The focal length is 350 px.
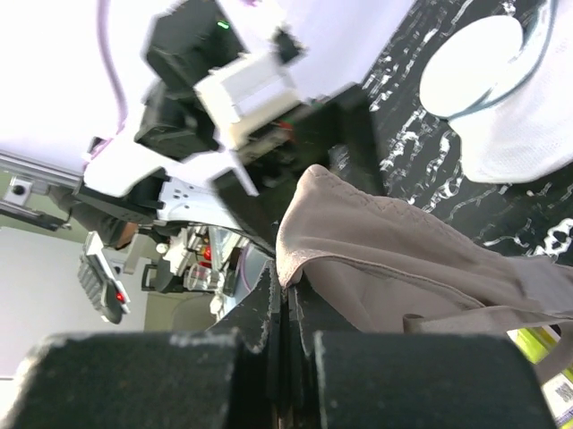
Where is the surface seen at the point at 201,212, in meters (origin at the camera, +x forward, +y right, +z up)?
(0.560, -0.141, 0.010)

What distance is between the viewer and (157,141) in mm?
343

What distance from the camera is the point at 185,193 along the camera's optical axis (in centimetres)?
55.5

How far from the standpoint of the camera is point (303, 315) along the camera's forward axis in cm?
8.5

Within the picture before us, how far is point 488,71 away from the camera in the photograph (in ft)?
1.624

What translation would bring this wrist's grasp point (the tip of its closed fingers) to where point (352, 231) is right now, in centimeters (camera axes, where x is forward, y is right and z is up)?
(0.4, 2.9, 1.4)

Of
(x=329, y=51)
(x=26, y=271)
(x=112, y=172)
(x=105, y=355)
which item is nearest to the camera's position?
(x=105, y=355)

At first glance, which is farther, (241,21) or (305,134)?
(241,21)

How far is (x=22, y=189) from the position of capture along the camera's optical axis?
30.50 inches

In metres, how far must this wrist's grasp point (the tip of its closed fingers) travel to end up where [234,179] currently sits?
0.104

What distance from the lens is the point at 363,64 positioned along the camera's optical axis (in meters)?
0.784

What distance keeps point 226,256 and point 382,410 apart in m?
1.168

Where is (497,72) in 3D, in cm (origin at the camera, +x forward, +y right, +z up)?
(48.1, 28.7, 20.2)

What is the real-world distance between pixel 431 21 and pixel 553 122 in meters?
0.385

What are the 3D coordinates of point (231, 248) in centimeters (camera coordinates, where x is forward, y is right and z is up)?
(115.3, -19.2, -9.8)

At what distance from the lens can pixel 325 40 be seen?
73.9cm

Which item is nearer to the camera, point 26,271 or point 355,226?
point 355,226

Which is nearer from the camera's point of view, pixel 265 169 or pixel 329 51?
pixel 265 169

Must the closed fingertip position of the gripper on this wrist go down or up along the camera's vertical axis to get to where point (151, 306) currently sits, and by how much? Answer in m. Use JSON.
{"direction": "down", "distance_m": 0.578}

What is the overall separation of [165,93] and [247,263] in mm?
751

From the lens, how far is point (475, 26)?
1.773ft

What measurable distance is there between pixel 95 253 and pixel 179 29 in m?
0.722

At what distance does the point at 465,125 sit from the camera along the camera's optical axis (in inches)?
15.42

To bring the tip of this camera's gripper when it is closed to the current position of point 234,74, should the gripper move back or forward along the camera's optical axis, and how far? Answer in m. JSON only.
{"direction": "forward", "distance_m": 0.044}

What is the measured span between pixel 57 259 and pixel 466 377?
9.048ft

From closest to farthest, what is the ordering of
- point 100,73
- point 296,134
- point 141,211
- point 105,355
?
point 105,355 < point 296,134 < point 141,211 < point 100,73

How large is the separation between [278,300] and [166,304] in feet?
7.995
